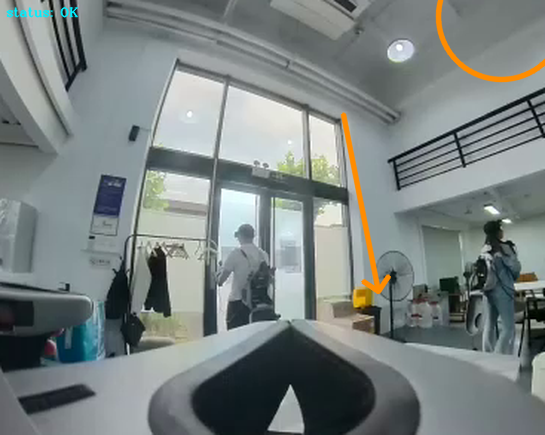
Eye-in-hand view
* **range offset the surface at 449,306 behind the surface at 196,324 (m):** 1.36
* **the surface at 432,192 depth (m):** 3.38
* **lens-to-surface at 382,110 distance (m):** 4.30
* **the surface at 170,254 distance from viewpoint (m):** 2.44
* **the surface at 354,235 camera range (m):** 3.77
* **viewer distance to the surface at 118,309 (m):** 1.94
